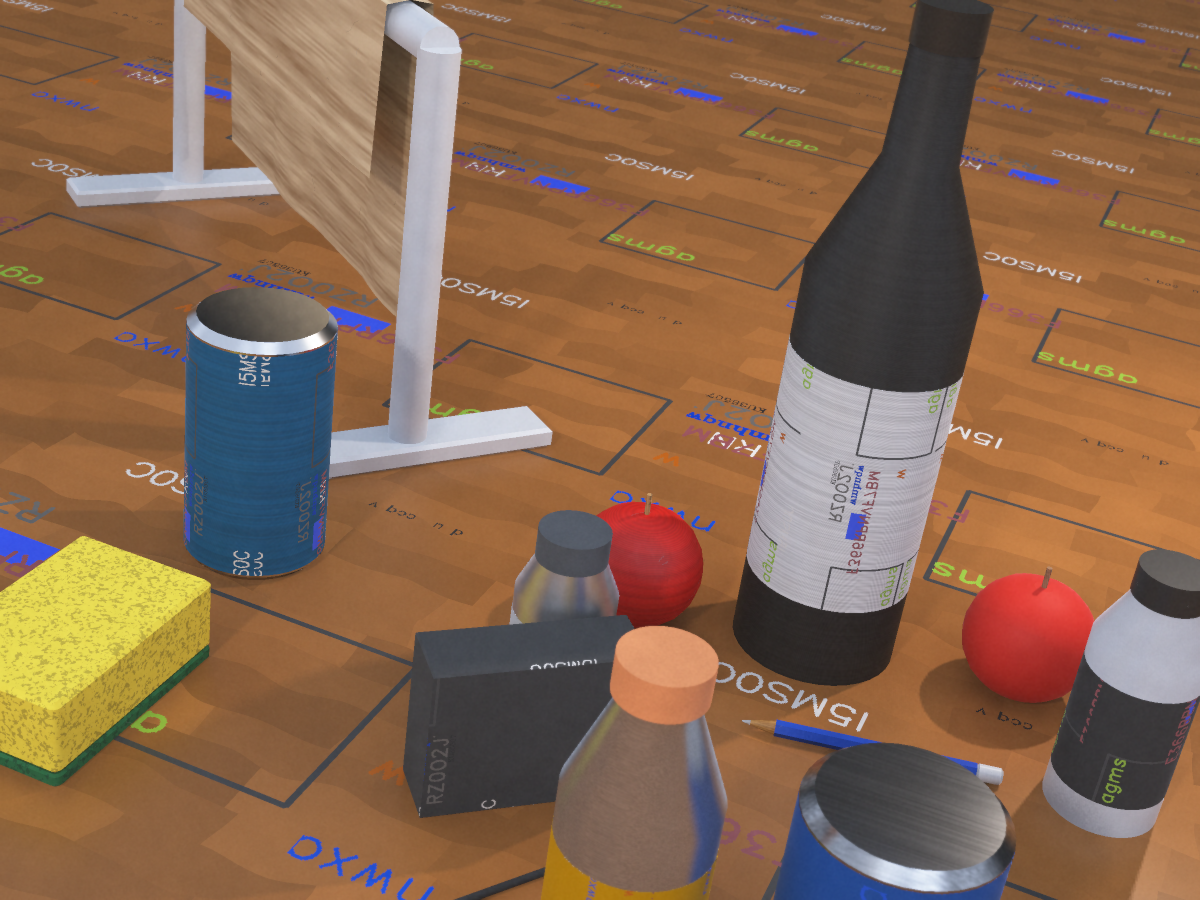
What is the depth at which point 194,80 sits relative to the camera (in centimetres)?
114.8

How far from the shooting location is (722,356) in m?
1.071

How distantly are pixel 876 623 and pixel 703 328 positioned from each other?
382mm

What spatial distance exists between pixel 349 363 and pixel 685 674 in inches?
21.77

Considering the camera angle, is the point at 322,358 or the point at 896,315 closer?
the point at 896,315

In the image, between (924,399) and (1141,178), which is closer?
(924,399)

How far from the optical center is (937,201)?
26.81 inches

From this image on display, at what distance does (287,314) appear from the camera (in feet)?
2.484

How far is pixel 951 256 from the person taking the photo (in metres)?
0.687

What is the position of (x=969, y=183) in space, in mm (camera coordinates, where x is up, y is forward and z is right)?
(226, 1444, 314)

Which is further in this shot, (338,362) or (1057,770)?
(338,362)

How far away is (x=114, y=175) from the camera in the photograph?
1176 mm

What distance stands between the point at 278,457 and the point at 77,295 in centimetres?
33.9

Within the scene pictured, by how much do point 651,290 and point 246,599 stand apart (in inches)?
18.10

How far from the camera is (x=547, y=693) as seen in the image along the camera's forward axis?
25.50 inches

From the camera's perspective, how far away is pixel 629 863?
0.493 meters

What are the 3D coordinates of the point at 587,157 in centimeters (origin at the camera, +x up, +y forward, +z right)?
(23.7, 137.6, -1.0)
